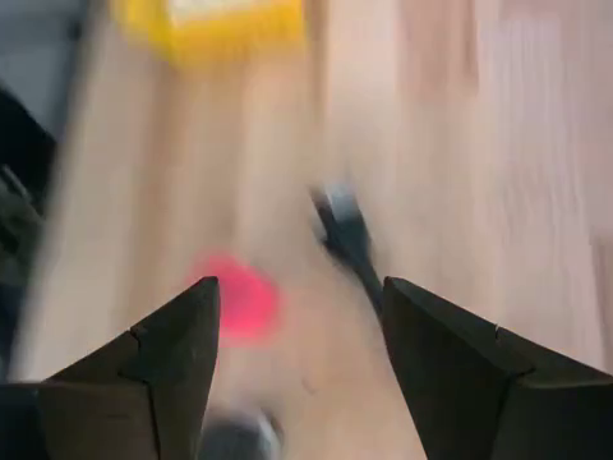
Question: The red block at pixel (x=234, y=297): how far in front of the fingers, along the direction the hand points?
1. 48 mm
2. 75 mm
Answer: 2. 75 mm

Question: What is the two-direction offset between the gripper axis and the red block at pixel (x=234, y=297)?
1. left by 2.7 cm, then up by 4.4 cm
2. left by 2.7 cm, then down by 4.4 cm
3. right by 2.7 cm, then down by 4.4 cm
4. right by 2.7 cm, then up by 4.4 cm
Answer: 2. left by 2.7 cm, then down by 4.4 cm

